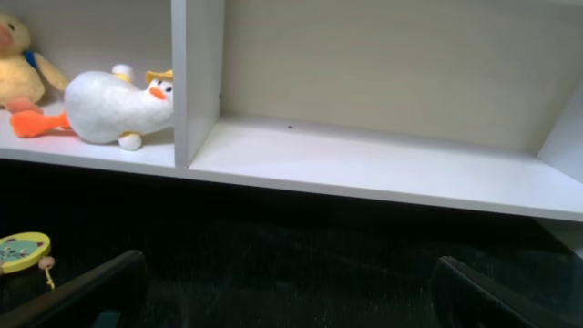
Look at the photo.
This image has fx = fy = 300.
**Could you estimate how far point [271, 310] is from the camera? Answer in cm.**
about 27.0 centimeters

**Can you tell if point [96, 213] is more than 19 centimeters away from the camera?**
yes

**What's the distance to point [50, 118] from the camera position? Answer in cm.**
about 32.5 centimeters

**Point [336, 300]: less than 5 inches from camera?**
no

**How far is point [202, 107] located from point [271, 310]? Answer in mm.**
about 220 millimeters

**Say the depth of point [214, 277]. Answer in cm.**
about 29.5 centimeters

